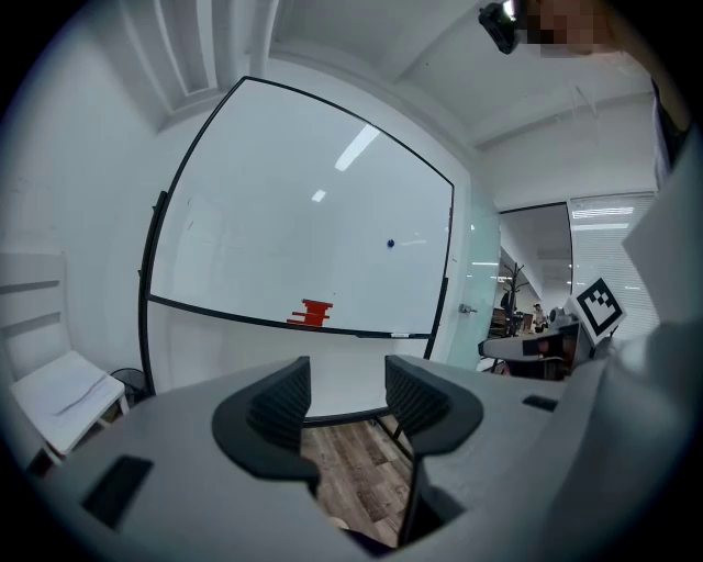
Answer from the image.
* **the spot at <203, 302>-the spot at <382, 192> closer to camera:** The spot at <203, 302>.
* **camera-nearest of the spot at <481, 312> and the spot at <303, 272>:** The spot at <303, 272>.
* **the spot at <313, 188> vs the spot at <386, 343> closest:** The spot at <313, 188>.
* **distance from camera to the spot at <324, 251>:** 54.2 centimetres.
